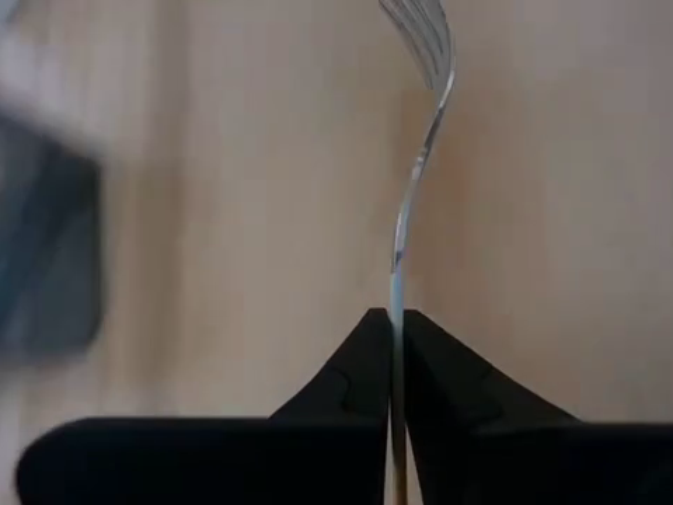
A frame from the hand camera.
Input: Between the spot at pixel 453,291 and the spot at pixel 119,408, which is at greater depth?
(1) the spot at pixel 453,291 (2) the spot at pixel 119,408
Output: (2)
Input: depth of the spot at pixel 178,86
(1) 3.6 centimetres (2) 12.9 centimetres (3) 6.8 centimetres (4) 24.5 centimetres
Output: (4)
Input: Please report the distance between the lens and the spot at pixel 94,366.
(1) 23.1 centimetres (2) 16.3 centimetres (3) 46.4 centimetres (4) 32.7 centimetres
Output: (1)
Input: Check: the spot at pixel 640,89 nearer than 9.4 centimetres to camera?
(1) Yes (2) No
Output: (2)
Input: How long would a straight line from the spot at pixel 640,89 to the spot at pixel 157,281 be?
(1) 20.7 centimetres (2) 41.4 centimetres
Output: (1)
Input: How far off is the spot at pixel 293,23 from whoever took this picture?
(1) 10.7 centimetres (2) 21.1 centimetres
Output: (2)
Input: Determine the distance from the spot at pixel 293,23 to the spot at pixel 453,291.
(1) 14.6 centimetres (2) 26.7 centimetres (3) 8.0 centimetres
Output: (1)
